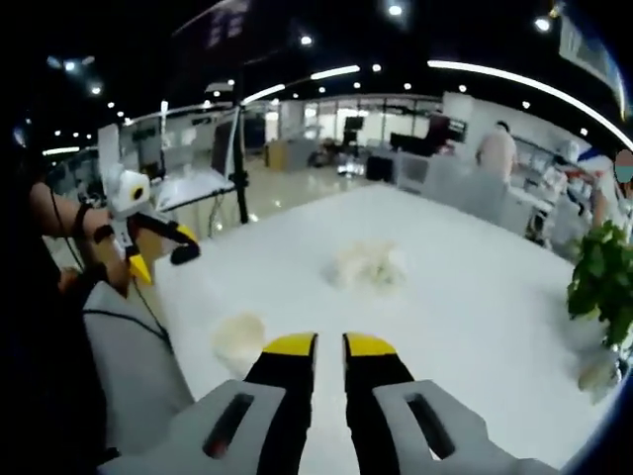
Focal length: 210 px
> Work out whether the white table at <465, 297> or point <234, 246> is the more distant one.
point <234, 246>
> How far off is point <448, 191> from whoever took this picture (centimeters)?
96.9
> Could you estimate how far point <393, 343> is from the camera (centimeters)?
31.0
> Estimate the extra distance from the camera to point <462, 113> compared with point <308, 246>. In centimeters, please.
274.4
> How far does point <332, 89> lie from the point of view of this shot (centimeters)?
459.7
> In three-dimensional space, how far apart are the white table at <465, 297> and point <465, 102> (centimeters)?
509.1
